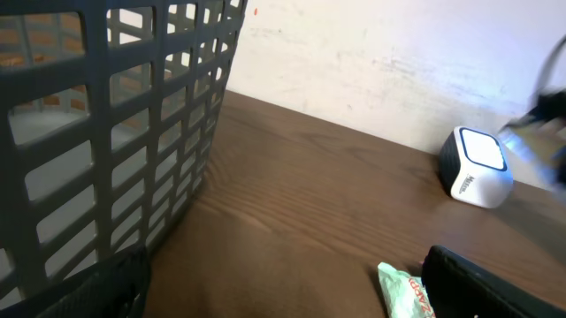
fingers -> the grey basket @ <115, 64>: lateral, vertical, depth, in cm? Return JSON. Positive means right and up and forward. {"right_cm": -6.4, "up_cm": 5.7, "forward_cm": 4.3}
